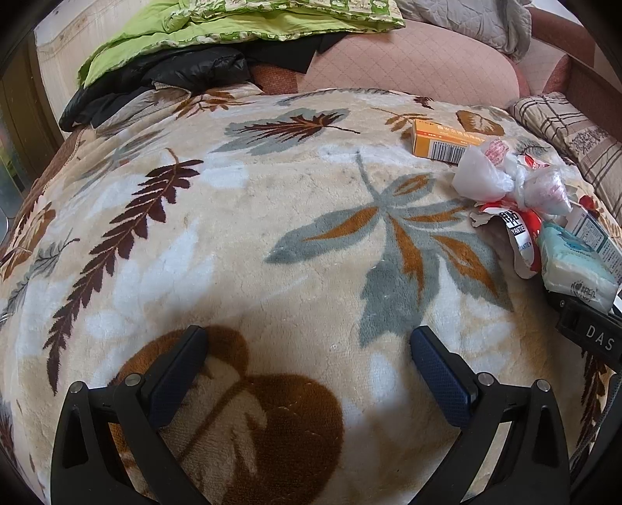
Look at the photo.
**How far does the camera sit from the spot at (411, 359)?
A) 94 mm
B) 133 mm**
A

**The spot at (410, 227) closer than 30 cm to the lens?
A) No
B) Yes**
B

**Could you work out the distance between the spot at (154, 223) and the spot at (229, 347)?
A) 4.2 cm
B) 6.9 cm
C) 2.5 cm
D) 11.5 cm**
D

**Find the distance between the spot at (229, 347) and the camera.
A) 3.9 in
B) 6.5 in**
A

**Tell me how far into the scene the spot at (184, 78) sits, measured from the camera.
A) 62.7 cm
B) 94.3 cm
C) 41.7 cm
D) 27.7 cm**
D

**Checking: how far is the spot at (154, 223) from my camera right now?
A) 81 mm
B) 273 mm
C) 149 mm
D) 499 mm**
C

